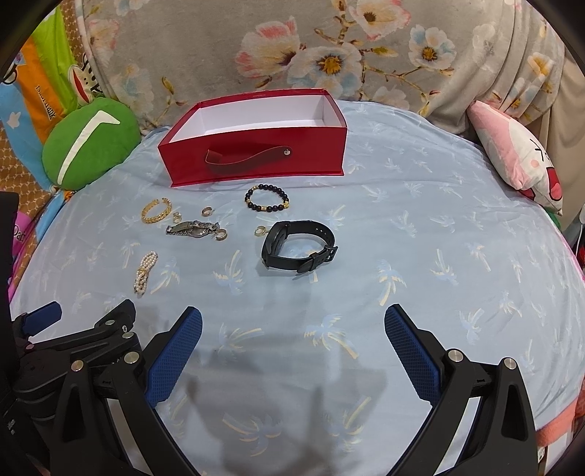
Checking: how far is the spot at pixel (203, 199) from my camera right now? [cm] Approximately 34.1 cm.
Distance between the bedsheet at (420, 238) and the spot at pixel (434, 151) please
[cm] Approximately 36.0 cm.
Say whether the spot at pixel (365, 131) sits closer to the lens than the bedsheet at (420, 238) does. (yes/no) No.
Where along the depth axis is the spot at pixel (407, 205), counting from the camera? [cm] Approximately 33.0 cm.
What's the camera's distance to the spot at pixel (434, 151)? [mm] Approximately 475 mm.
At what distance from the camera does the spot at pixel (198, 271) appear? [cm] Approximately 25.5 cm.
